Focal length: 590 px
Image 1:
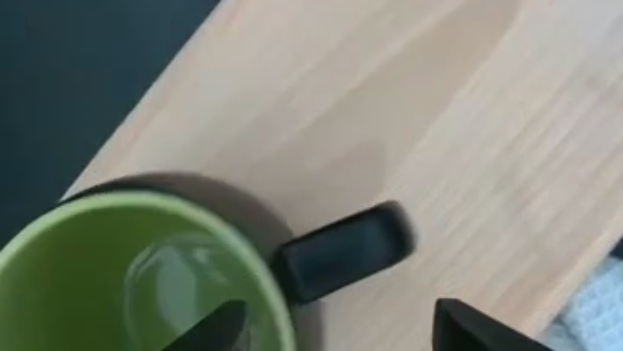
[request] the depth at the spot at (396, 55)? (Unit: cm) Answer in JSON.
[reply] {"estimate_cm": 25.6}
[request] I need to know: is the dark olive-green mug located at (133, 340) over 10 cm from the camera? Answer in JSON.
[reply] {"estimate": true}
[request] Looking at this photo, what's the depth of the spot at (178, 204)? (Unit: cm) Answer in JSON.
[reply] {"estimate_cm": 15.0}
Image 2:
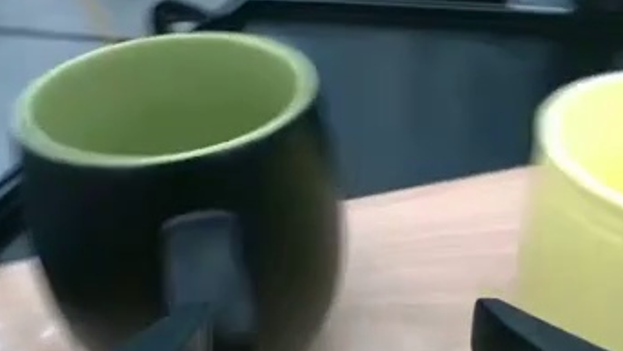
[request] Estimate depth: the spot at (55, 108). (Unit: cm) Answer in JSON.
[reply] {"estimate_cm": 18.3}
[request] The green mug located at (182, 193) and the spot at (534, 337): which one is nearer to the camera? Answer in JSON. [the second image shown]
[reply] {"estimate": "spot at (534, 337)"}
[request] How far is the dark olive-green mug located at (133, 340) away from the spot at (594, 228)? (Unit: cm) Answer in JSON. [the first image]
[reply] {"estimate_cm": 20.2}
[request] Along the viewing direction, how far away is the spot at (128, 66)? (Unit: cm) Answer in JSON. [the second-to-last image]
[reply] {"estimate_cm": 29.6}
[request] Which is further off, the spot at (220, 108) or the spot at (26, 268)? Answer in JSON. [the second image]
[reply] {"estimate": "spot at (26, 268)"}
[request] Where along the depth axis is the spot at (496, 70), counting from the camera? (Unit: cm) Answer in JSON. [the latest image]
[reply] {"estimate_cm": 51.9}
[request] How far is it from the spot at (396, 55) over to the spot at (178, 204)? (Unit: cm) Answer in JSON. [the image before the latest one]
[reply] {"estimate_cm": 14.0}
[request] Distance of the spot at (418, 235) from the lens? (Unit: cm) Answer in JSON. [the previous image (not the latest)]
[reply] {"estimate_cm": 25.1}
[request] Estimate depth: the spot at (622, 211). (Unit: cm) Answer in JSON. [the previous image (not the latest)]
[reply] {"estimate_cm": 25.4}
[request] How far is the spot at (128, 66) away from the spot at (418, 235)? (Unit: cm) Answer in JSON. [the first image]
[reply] {"estimate_cm": 16.5}
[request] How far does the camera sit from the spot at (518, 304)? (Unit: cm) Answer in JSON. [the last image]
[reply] {"estimate_cm": 21.7}
